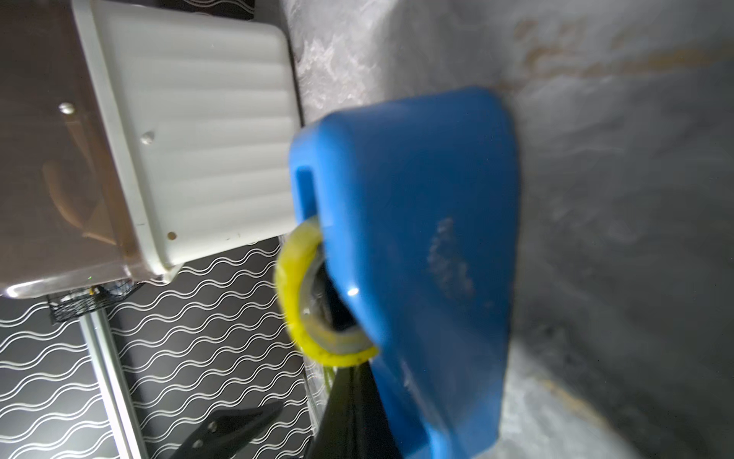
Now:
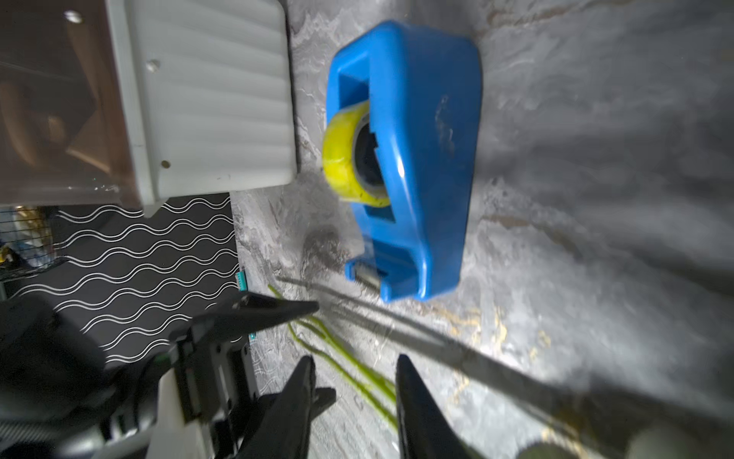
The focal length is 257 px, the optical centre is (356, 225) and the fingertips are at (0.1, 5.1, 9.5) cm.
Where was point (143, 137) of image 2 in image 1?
[145, 214]
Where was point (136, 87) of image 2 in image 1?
[133, 166]
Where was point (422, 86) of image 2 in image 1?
[397, 219]
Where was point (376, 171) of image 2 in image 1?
[348, 314]
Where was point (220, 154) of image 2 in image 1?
[226, 214]
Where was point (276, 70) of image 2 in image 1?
[279, 108]
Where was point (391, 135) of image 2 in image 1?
[351, 295]
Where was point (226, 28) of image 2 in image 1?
[221, 77]
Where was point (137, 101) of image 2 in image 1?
[136, 179]
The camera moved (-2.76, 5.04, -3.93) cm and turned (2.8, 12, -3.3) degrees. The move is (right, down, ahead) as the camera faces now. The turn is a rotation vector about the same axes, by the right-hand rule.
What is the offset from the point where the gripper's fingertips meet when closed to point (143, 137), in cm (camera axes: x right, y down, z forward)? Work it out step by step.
Match in image 1: (145, 214)
Lens distortion: small
Corrected for the turn = (145, 214) rotated by (-2.8, -12, 3.3) degrees = (36, 209)
Disparity in x = 36 - 143 = -107 px
Pixels from centre = 36 - 356 = -320 px
Depth = (focal length * move right - pixels from centre * move ahead) / disparity = (257 * (-2.76) - (-320) * (-3.93)) / (-107) = (-709.32 - 1257.6) / (-107) = -1966.92 / (-107) = 18.4 cm
Right of the camera: about -15.3 cm
Down from the camera: about -5.8 cm
Offset = (right, down, depth) - fingertips = (-15.3, -5.8, 18.4) - (0.1, 5.1, 9.5) = (-15.4, -10.9, 8.9) cm
Is that point where the fingertips would close? no
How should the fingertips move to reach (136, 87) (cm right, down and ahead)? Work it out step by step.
Match in image 1: (133, 166)
Lens distortion: small
Corrected for the turn = (133, 166) rotated by (-2.8, -12, 3.3) degrees = (25, 149)
Disparity in x = 25 - 136 = -111 px
Pixels from centre = 25 - 356 = -331 px
Depth = (focal length * move right - pixels from centre * move ahead) / disparity = (257 * (-2.76) - (-331) * (-3.93)) / (-111) = (-709.32 - 1300.83) / (-111) = -2010.15 / (-111) = 18.1 cm
Right of the camera: about -15.5 cm
Down from the camera: about -9.1 cm
Offset = (right, down, depth) - fingertips = (-15.5, -9.1, 18.1) - (0.1, 5.1, 9.5) = (-15.6, -14.2, 8.6) cm
Is that point where the fingertips would close? no
